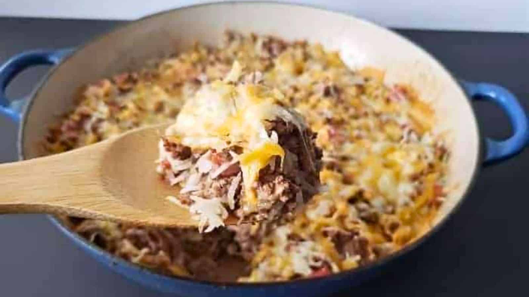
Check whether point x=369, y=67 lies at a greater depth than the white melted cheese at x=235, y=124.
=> yes
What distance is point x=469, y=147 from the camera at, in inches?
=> Maybe 30.1 inches.
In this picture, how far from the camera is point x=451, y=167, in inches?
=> 30.4 inches or so.
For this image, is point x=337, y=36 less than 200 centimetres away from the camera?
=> yes
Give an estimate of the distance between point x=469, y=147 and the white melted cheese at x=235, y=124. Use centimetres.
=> Best guess: 16.8 centimetres.
